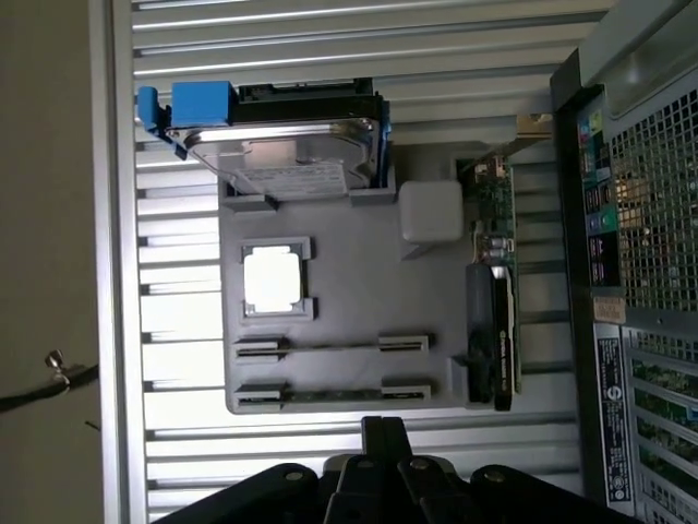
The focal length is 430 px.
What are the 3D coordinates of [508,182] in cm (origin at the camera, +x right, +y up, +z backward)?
(9.7, 5.1, -26.0)

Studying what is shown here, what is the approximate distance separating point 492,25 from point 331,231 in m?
0.216

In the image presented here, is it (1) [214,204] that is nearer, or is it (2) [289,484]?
(2) [289,484]

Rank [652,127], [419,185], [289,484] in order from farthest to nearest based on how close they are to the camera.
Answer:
[652,127]
[419,185]
[289,484]

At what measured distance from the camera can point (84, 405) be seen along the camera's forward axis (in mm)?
1275

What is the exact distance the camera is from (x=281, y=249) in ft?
1.088

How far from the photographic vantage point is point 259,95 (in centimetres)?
19.7

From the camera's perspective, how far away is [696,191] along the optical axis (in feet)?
0.697

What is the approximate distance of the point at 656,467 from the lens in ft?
0.942

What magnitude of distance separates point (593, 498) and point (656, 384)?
10.2 centimetres

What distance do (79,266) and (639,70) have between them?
1.458m

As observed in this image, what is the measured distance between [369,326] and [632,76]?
0.239 metres

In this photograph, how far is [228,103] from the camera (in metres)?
0.192

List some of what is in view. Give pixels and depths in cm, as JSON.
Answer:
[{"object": "ram", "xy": [327, 394], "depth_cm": 33.6}, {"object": "hard drive", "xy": [284, 164], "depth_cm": 24.1}, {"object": "gray parts holder", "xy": [350, 295], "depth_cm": 33.8}]

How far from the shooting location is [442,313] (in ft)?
1.095

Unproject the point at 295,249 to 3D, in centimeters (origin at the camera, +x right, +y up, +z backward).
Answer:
(-4.1, 1.4, -33.2)

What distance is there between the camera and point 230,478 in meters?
0.344

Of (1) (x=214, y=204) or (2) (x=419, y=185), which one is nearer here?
(2) (x=419, y=185)
